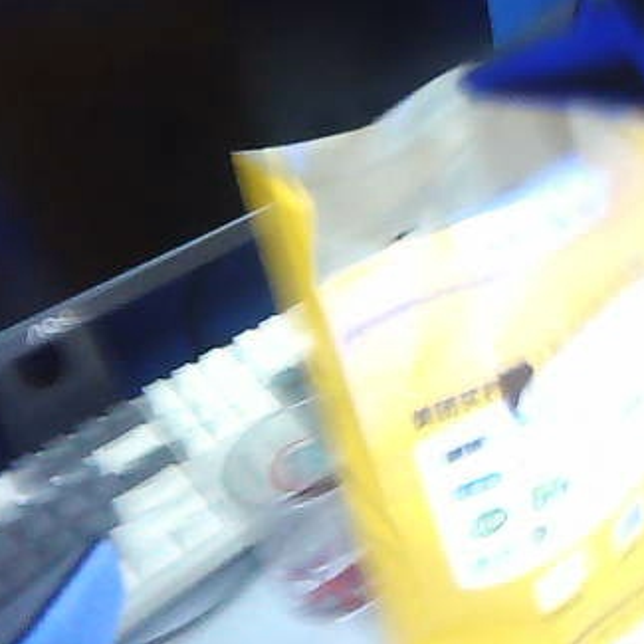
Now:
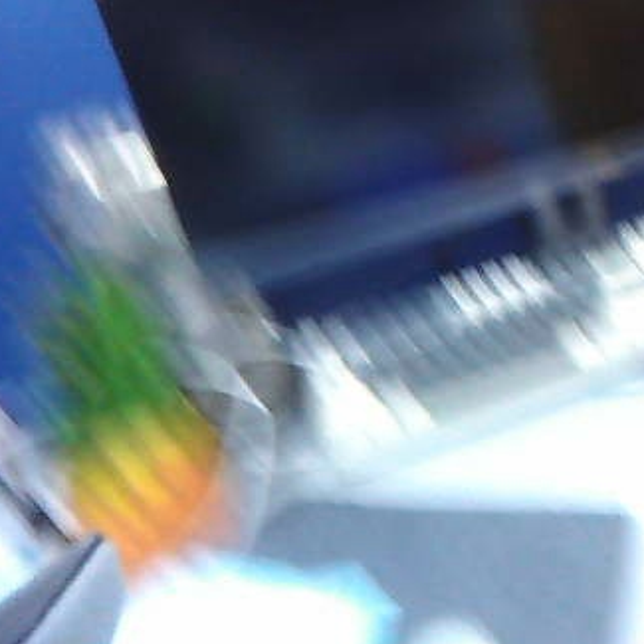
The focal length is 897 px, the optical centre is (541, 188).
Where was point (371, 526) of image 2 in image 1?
out of view
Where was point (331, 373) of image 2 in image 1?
out of view
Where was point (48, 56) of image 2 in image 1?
out of view
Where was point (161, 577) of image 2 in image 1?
out of view
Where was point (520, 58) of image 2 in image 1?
out of view
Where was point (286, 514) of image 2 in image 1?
out of view
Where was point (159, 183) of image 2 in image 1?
out of view
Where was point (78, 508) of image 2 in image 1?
out of view
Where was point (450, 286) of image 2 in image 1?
out of view
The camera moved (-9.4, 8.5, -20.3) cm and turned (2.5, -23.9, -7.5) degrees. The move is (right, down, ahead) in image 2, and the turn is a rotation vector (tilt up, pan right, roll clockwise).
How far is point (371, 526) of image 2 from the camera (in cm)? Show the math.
Same point in image 1: out of view, so can't triangulate
Depth: about 58.2 cm
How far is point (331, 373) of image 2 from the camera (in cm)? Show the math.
Same point in image 1: out of view, so can't triangulate
Depth: about 73.4 cm
